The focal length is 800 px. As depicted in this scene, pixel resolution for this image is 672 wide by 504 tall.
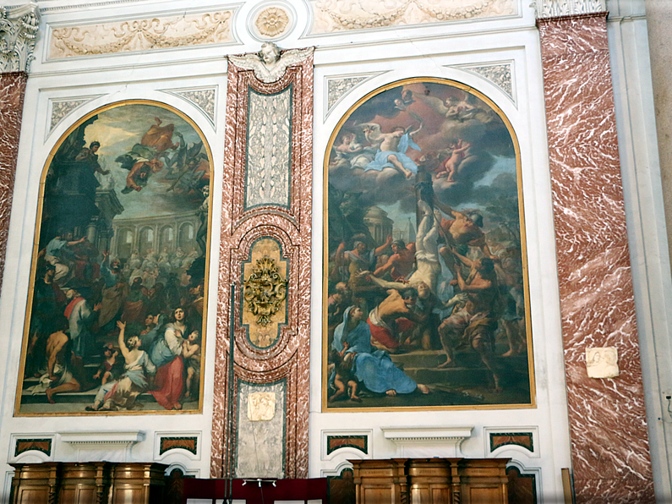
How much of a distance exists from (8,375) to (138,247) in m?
2.57

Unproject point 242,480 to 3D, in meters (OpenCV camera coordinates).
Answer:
(-1.17, 2.85, 10.01)

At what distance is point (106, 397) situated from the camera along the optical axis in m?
11.0

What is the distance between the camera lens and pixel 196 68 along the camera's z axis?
40.7 feet

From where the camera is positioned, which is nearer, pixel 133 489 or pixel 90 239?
pixel 133 489

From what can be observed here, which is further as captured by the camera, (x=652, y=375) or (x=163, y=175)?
(x=163, y=175)

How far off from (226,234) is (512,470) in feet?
16.4

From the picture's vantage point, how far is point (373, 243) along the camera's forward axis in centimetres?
1117

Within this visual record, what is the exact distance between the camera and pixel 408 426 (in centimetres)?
1024

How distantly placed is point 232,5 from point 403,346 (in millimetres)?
6039

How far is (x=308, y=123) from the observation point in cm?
1180

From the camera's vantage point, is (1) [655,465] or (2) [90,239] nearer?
(1) [655,465]

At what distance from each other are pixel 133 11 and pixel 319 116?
3629mm

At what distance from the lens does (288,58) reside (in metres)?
12.2

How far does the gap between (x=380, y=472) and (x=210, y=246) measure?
4.06 metres

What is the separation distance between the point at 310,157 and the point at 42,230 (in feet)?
13.8

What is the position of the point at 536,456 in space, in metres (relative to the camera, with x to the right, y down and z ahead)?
(2.46, 2.51, 9.92)

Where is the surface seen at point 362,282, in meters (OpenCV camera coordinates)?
(0.36, 0.41, 11.02)

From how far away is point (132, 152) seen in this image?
12.2 m

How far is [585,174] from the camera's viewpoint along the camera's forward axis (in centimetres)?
1077

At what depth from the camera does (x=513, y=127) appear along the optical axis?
1136cm
